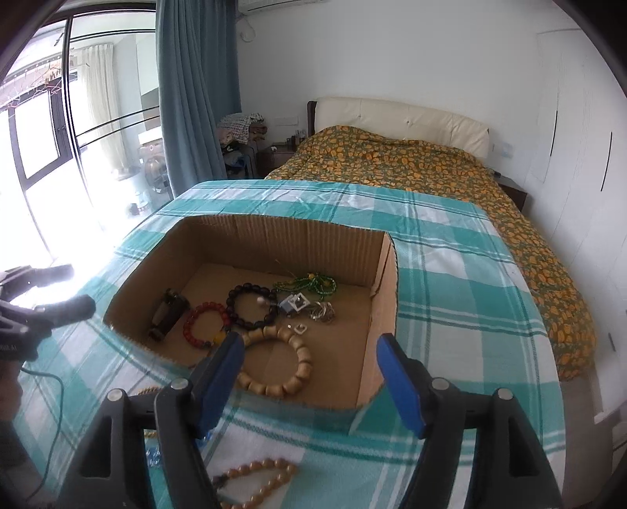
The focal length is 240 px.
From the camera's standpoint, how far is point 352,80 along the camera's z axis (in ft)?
5.444

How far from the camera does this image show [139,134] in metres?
1.882

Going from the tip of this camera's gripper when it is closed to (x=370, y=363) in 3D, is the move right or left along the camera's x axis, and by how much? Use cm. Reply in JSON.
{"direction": "right", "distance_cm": 5.7}

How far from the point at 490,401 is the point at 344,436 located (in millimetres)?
159

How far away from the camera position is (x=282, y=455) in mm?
167

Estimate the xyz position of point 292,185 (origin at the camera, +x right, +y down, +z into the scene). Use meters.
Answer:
(-0.045, -0.228, 0.612)

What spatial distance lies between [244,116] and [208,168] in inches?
31.66

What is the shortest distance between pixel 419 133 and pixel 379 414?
2.169 meters

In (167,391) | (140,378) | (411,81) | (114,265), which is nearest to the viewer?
(167,391)

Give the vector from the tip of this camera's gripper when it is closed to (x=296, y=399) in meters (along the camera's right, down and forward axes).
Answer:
(-0.013, 0.086, 0.077)

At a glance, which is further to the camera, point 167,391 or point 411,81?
point 411,81

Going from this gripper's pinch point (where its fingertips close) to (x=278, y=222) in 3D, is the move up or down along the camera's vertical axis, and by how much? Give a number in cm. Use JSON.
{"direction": "up", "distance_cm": 9.5}

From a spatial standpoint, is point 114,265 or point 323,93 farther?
point 323,93

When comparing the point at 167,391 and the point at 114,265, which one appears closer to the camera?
the point at 167,391

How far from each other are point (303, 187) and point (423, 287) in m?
0.407

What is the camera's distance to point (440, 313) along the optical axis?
27.6cm

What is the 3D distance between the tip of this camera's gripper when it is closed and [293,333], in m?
0.129

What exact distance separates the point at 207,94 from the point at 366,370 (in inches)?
80.40

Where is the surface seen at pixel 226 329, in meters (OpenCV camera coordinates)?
(-0.097, 0.069, 0.267)

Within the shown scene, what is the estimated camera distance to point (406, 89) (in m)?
1.568

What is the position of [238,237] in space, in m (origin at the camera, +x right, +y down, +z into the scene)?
(-0.095, -0.045, 0.312)

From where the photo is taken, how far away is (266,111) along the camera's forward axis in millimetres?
2080

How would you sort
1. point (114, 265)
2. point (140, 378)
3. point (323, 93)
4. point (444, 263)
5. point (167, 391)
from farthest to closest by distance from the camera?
point (323, 93), point (114, 265), point (444, 263), point (140, 378), point (167, 391)

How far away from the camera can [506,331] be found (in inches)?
9.31

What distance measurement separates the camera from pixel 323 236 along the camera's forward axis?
28.0cm

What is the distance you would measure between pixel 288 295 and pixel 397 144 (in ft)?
6.235

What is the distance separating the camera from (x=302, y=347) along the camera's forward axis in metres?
0.237
